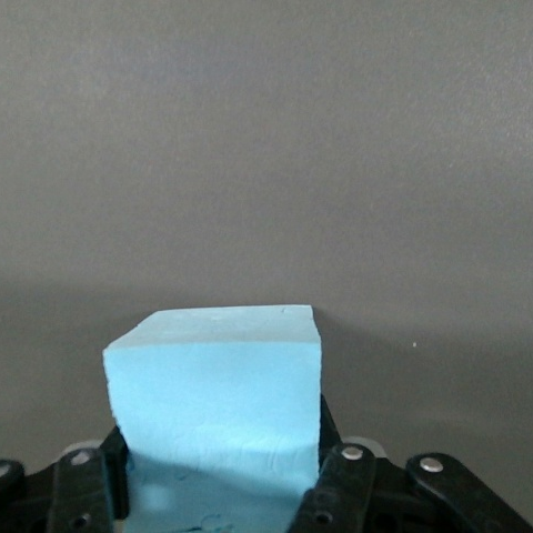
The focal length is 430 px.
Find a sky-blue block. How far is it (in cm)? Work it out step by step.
Pixel: (214, 388)
Endpoints: (116, 419), (319, 419)
Span in the image = 319 - 116 = 203 px
Actual span ~ 5.8 cm
Distance from the camera = focal length * actual span / span in the image = 430 * 5.8 / 203 = 12.3 cm
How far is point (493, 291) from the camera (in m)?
0.17
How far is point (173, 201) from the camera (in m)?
0.18
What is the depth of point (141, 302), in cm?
18.3
